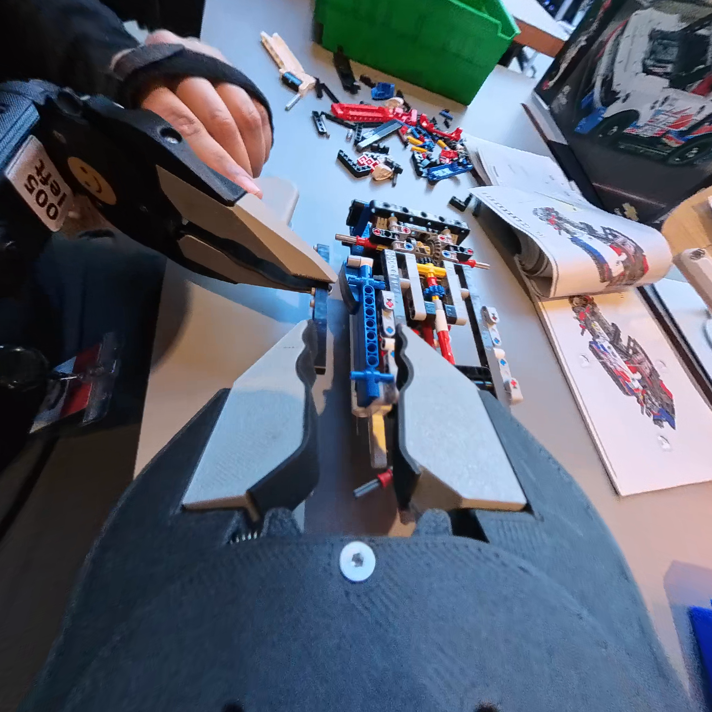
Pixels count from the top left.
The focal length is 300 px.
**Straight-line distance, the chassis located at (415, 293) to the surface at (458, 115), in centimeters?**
I get 48.9 cm.

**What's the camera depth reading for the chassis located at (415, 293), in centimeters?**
Estimated at 19.8 cm.

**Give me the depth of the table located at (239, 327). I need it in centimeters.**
I'd estimate 22.7 cm.

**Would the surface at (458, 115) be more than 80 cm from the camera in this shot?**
No.

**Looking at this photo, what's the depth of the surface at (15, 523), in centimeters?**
21.0 cm, roughly.

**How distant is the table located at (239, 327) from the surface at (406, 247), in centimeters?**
Looks like 13.8 cm.

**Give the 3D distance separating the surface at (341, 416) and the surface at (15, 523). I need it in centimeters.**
approx 24.0 cm

